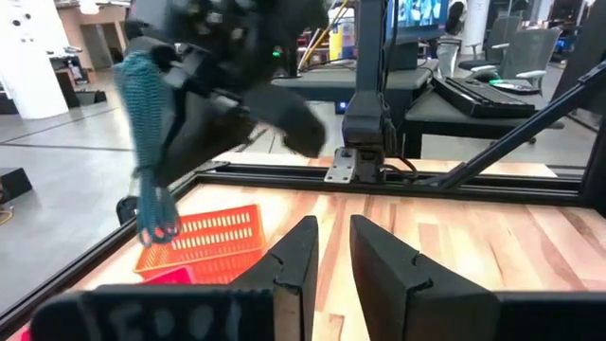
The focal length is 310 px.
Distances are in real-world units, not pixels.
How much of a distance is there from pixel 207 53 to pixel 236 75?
26mm

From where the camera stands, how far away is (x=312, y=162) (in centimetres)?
71.8

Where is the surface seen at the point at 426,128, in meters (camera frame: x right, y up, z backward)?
(0.338, 0.126, -0.854)

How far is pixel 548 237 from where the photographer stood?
0.442 m

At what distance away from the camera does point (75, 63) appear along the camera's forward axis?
5346 millimetres

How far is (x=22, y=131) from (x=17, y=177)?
8.402 feet

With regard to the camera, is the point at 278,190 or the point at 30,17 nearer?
the point at 278,190

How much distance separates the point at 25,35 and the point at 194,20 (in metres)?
6.484

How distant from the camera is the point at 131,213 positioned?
0.560m

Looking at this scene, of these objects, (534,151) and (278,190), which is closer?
(278,190)

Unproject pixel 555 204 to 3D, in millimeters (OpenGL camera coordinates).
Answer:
(421, -52, -512)

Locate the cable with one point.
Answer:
[147, 142]

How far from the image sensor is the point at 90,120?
16.928 ft

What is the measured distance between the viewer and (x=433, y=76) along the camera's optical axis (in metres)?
1.146

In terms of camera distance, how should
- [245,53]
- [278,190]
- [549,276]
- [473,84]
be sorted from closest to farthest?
[245,53]
[549,276]
[278,190]
[473,84]

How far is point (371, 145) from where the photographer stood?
0.562 meters

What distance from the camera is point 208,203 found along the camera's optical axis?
1.969ft

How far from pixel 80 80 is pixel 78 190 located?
12.454 feet
